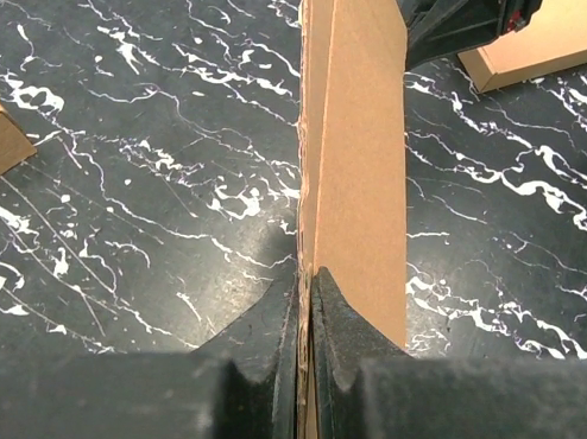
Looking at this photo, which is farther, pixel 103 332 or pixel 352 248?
pixel 103 332

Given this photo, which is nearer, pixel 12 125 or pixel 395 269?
pixel 395 269

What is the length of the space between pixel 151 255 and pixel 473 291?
264 millimetres

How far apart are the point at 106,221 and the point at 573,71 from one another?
48.5cm

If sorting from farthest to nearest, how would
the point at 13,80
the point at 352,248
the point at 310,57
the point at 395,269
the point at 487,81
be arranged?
the point at 487,81 → the point at 13,80 → the point at 395,269 → the point at 352,248 → the point at 310,57

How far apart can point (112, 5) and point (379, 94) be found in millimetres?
337

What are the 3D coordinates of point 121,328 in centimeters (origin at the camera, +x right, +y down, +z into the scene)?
(-12.6, 8.0, 34.7)

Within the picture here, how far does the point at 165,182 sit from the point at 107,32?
163mm

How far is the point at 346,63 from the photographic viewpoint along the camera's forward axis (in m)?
0.186

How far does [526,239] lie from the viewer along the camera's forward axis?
1.333ft

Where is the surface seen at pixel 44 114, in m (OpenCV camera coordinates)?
(-0.210, -0.089, 0.400)

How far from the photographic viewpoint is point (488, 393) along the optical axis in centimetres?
3.2

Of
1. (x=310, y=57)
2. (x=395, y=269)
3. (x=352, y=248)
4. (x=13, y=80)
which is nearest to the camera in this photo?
(x=310, y=57)

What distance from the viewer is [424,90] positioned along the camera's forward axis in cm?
45.0

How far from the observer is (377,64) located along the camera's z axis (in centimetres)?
22.6

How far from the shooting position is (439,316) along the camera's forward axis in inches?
14.73

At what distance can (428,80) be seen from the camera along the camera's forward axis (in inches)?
17.90

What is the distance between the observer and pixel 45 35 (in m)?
0.427

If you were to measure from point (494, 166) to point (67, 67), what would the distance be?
0.399 m

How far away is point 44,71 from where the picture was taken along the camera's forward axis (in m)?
0.414

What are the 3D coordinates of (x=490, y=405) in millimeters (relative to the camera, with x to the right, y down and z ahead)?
(13, 13, 31)

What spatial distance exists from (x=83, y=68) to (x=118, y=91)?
40 mm

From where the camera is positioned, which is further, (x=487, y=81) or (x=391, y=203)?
(x=487, y=81)
